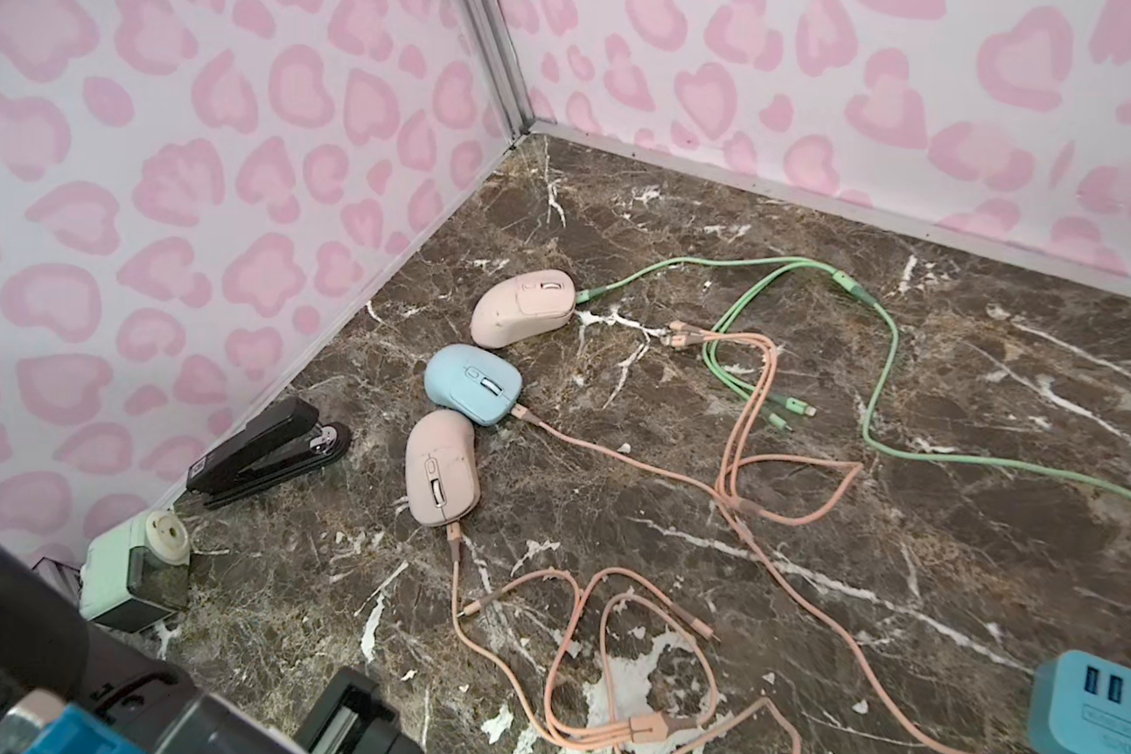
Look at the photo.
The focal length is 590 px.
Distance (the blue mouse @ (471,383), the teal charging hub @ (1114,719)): 46.0 cm.
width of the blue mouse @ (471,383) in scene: 5.8 cm.
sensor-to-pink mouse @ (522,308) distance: 55.3 cm.
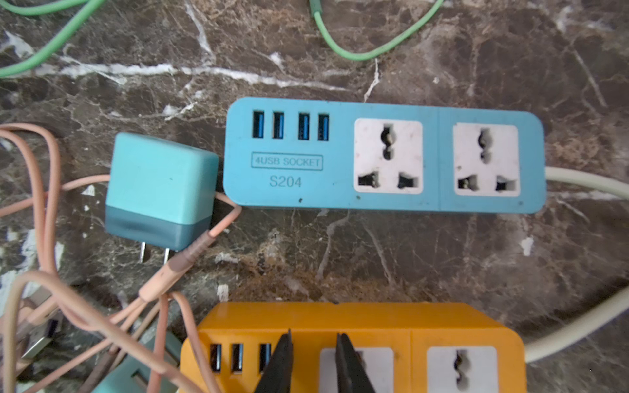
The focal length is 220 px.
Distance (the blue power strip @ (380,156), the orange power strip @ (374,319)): 7.5 cm.
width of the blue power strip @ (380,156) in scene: 4.8 cm.
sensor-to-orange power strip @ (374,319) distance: 11.0 cm.
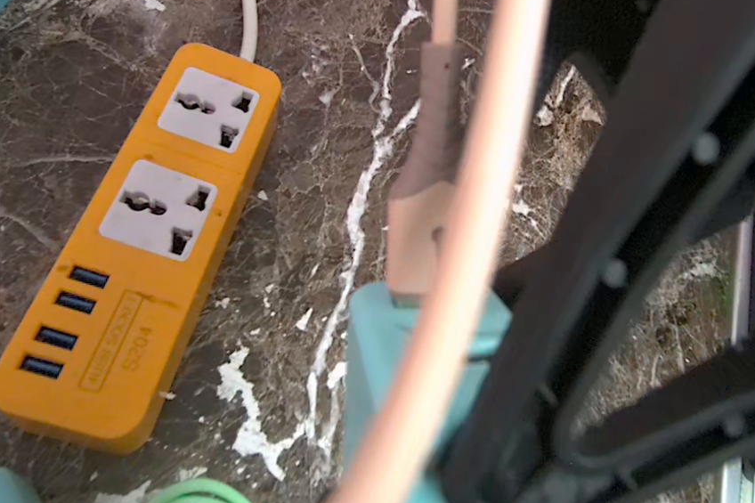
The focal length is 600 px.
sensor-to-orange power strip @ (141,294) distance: 22.1 cm.
